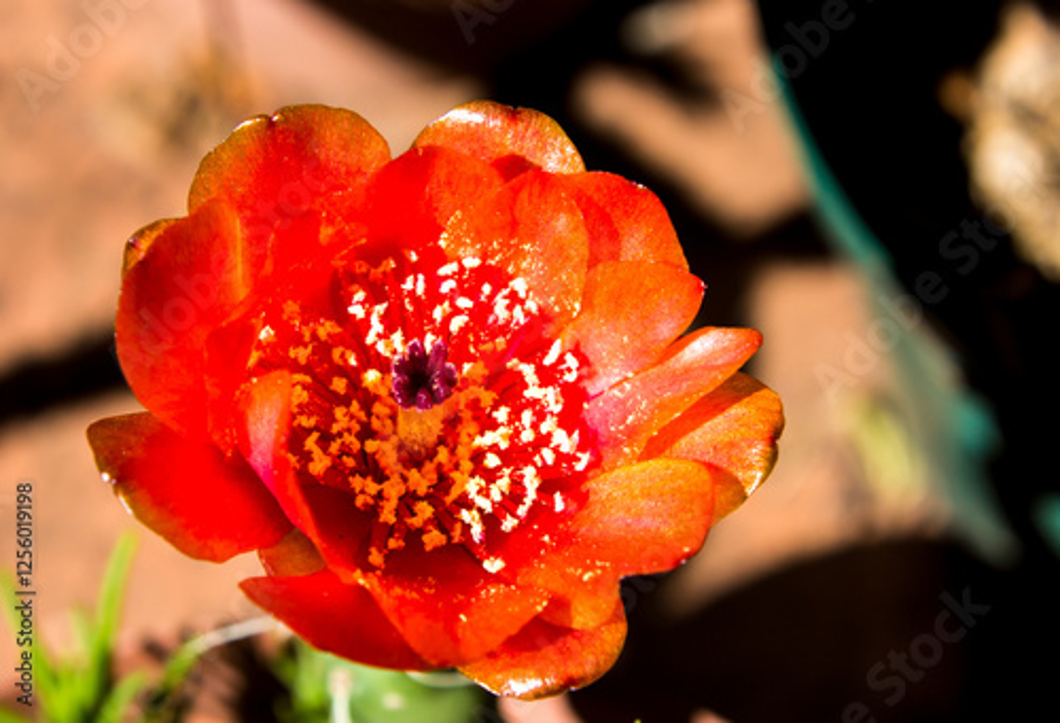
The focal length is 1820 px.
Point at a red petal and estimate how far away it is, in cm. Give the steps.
Location: (179, 312)
Endpoints: (155, 414), (208, 204)
Size in pixels = sqrt((208 - 155)^2 + (414 - 204)^2) = 217 px
Actual size: about 1.8 cm
Depth = focal length * actual size / size in pixels = 1820 * 1.8 / 217 = 15.1 cm
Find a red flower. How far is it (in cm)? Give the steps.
Location: (433, 389)
Endpoints: (128, 280), (738, 503)
Size in pixels = sqrt((738 - 128)^2 + (503 - 280)^2) = 649 px
Actual size: about 5.9 cm
Depth = focal length * actual size / size in pixels = 1820 * 5.9 / 649 = 16.5 cm
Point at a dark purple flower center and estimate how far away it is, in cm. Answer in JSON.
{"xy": [422, 376], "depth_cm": 16.8}
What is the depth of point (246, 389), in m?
0.157
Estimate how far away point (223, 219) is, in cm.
15.4
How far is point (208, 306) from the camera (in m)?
0.156
